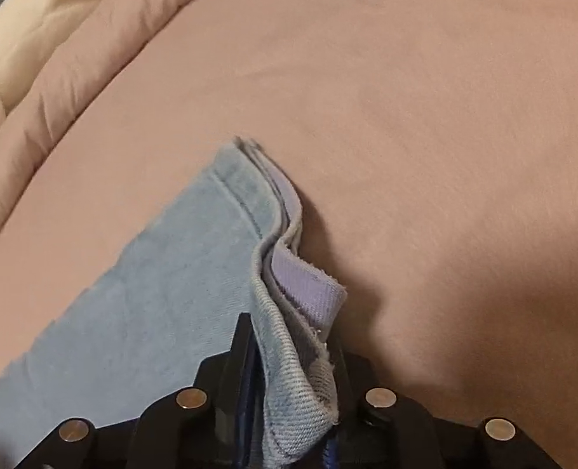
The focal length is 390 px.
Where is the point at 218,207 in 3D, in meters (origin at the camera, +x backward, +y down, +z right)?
(-0.172, -0.012, -0.031)

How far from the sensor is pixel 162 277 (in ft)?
0.585

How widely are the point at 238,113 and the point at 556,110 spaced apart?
0.158 metres

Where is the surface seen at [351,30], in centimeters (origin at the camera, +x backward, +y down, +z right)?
(-18.5, -10.7, 3.3)

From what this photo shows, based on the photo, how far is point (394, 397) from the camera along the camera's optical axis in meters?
0.078

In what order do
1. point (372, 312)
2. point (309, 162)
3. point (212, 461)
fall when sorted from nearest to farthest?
point (212, 461) < point (372, 312) < point (309, 162)

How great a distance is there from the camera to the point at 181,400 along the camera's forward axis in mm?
78

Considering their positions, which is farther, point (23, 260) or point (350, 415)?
point (23, 260)

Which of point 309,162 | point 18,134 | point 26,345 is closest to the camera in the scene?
point 309,162

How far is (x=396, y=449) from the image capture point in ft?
0.211

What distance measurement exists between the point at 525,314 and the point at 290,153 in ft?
0.376

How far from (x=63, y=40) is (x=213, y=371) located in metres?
0.721

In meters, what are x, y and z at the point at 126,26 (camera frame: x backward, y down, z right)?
(-0.446, -0.280, -0.221)

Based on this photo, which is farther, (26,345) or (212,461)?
(26,345)

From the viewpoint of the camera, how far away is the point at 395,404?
7.6cm

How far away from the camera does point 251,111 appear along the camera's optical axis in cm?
20.2

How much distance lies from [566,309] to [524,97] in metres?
0.075

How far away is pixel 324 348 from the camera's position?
99mm

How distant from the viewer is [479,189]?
114 mm

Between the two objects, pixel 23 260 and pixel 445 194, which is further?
pixel 23 260

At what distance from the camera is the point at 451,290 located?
10.7 centimetres

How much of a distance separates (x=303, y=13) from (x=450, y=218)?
0.178 meters

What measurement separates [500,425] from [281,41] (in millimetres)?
227
